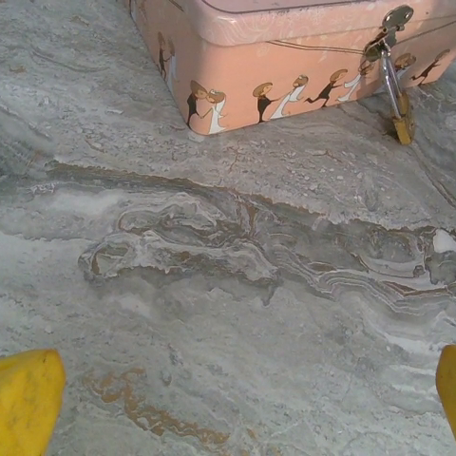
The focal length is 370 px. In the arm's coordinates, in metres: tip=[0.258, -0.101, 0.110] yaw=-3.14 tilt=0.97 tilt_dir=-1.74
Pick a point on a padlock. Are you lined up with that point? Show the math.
Padlock: at (401, 124)
Spot straight below the gripper: (200, 399)
Error right in the image ≈ 0.130 m
Error up in the image ≈ 0.179 m
Image right, in the arm's axes = (cos(yaw), sin(yaw)) = (cos(-3.14), sin(-3.14)) = (-1.000, -0.002)
Image up, in the arm's axes = (-sin(yaw), cos(yaw)) = (0.002, -1.000)
Move = error right × image right + error up × image up = 0.130 × (-1.000, -0.002) + 0.179 × (0.002, -1.000) = (-0.130, -0.179) m
New position = tip + move = (0.258, -0.101) + (-0.130, -0.179) = (0.128, -0.280) m
Length of the move = √((-0.130)² + (-0.179)²) = 0.221 m
Lined up (within 0.02 m)? 0.221 ≥ 0.02, so no
